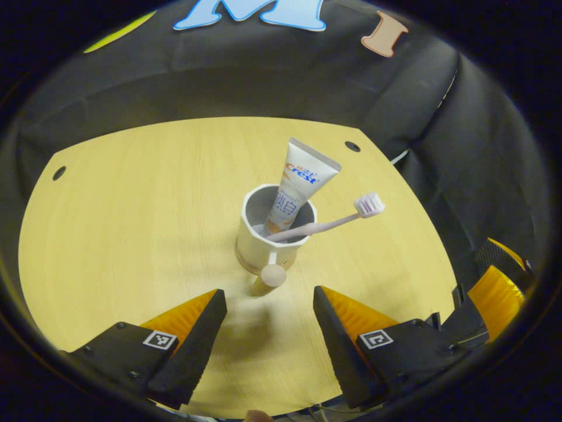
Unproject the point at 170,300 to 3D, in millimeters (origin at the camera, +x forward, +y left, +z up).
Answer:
(190, 146, -136)

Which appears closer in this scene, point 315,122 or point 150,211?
point 150,211

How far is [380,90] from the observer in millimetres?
404

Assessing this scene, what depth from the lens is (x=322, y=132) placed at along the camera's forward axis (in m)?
0.485

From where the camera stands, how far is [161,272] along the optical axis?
20.9 cm

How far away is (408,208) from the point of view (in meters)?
0.392

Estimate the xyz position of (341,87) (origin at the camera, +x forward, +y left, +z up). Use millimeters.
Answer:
(390, -171, 384)

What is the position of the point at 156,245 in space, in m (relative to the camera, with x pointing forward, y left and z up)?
(0.226, 0.183, -0.057)

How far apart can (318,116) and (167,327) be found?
23.90 inches

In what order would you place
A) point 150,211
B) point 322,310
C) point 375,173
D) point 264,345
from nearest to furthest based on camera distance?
1. point 322,310
2. point 264,345
3. point 150,211
4. point 375,173

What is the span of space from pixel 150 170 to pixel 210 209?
0.168 meters

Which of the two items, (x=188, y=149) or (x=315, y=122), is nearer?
(x=188, y=149)

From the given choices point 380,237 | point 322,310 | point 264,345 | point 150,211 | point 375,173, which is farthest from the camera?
point 375,173

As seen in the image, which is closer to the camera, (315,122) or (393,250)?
(393,250)

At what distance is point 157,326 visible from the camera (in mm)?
65

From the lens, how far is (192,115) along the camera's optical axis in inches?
15.36

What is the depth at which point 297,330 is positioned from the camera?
0.210m

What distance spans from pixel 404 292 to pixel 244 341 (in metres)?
0.307

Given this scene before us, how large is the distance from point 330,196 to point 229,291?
0.256 meters

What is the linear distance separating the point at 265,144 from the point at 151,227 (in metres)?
0.299

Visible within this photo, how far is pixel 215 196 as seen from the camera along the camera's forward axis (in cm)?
29.6

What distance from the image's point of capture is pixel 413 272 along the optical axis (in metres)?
0.306

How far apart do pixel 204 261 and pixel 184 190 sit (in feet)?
0.471
